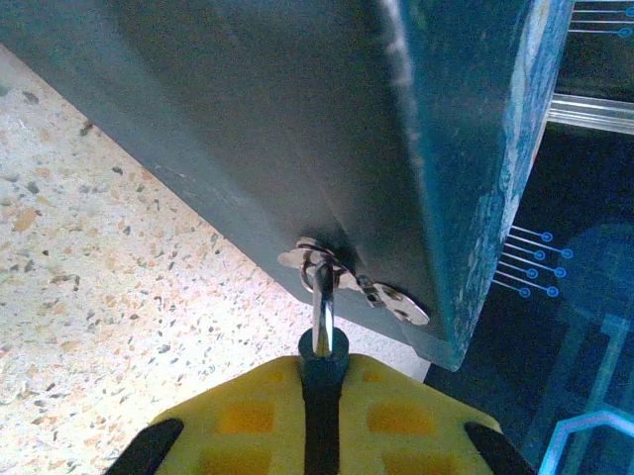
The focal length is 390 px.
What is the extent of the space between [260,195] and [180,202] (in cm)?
5.1

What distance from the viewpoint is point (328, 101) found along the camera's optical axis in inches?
1.65

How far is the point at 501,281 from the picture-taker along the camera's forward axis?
0.701m

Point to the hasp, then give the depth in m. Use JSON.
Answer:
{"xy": [381, 295], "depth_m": 0.089}

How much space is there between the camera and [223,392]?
72mm

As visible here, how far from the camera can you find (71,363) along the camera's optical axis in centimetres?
10.5

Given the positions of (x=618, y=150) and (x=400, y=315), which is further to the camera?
(x=618, y=150)

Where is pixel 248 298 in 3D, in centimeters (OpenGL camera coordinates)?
(-2.9, -2.6, -16.2)

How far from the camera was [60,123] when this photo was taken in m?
0.084

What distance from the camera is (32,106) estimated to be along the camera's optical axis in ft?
0.258

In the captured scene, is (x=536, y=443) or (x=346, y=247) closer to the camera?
(x=346, y=247)

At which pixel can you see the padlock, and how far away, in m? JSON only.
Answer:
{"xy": [324, 347], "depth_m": 0.078}

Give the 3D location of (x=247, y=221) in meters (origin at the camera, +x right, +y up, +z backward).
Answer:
(-0.018, 0.004, -0.099)

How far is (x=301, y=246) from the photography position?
0.088 meters

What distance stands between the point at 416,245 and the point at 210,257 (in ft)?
0.301

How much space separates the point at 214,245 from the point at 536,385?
676 mm

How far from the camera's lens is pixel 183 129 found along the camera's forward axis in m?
0.066

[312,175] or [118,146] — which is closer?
[312,175]

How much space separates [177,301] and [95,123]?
0.211 ft
